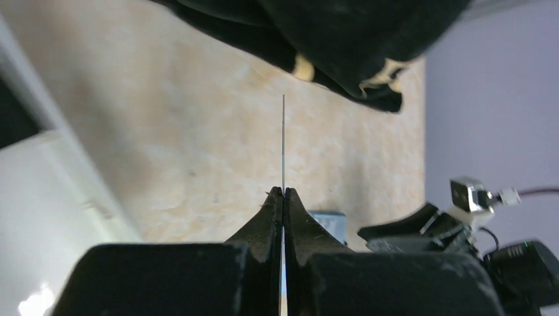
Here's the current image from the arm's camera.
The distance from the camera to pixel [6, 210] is 18.3 cm.
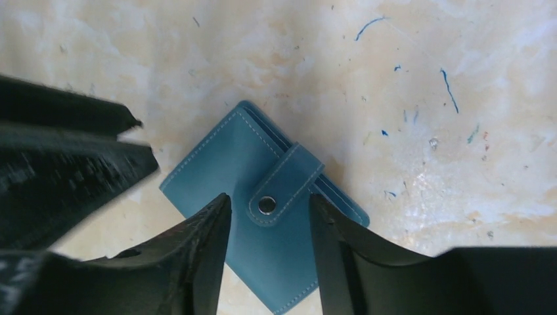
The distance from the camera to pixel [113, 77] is 19.4 cm.
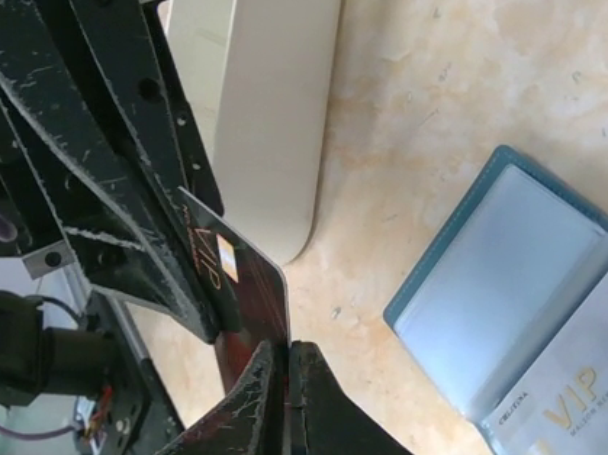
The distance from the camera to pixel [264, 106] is 37.4 cm.
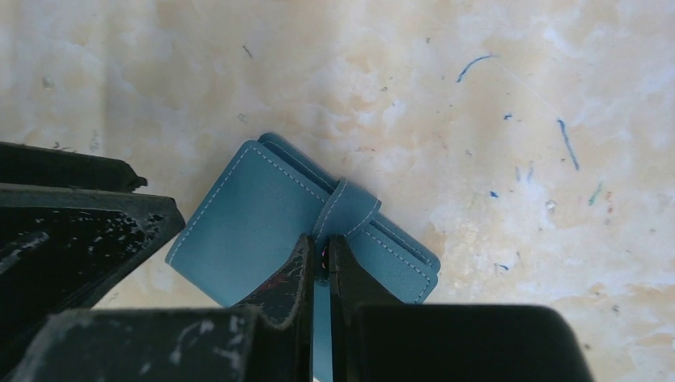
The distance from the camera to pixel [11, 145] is 11.8 cm.
